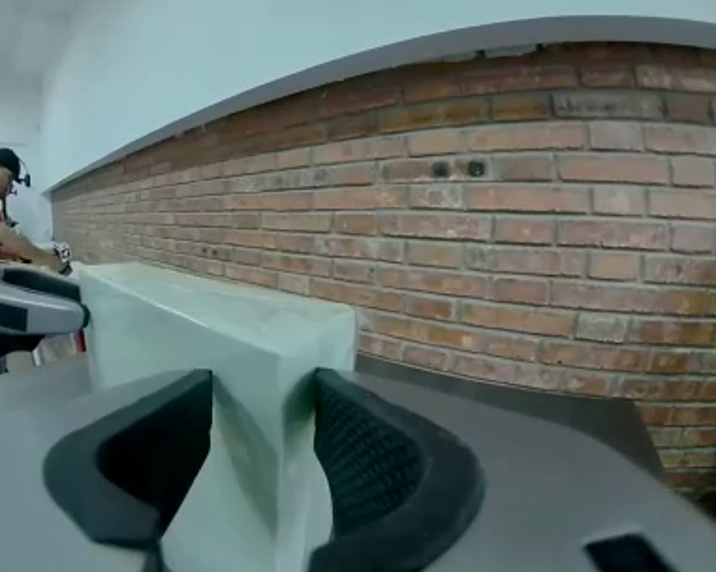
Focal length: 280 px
Query: distance camera point (190, 110)
In mm, please.
Result: 643 mm
Query: From the camera, how far is point (510, 377)? In mm, please.
Result: 632 mm
Query: depth from camera for point (264, 32)
In mm, please.
Result: 494 mm
Query: What's the camera depth reading for point (237, 125)? In mm, please.
Result: 751 mm
Query: Camera distance of point (273, 422)? In mm, please.
Result: 98 mm
